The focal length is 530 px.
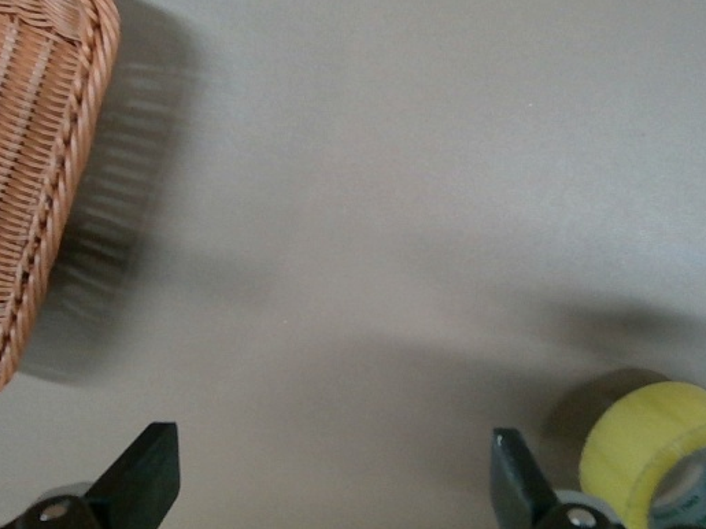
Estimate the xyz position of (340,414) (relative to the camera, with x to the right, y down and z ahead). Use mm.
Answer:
(-8, 101, 361)

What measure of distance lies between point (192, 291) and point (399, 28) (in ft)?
0.685

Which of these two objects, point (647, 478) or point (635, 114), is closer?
point (647, 478)

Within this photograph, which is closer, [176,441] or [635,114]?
[176,441]

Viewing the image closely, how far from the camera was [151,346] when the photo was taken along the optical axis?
1.153 feet

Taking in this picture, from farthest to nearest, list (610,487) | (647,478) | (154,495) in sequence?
(610,487), (647,478), (154,495)

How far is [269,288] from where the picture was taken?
1.133 feet

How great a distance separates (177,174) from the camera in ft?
1.084

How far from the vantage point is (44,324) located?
348mm

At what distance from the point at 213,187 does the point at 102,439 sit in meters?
0.188

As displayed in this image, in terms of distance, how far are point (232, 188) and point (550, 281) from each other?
0.213 metres

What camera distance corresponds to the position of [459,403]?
360 millimetres

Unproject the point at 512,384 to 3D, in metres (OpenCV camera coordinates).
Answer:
(0.108, 0.081, 0.358)

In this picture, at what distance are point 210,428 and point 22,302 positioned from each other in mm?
144

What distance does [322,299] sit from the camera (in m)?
0.347

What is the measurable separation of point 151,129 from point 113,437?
0.678 feet

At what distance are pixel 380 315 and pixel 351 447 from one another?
95 millimetres

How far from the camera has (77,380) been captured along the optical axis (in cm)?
35.5

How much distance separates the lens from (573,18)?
0.315 metres

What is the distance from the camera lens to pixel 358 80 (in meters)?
0.322

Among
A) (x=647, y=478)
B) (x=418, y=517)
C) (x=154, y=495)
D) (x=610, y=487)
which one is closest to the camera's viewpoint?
(x=154, y=495)

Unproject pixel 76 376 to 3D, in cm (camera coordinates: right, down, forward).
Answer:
(-18.2, 7.4, 35.5)

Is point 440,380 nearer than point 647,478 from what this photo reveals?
No
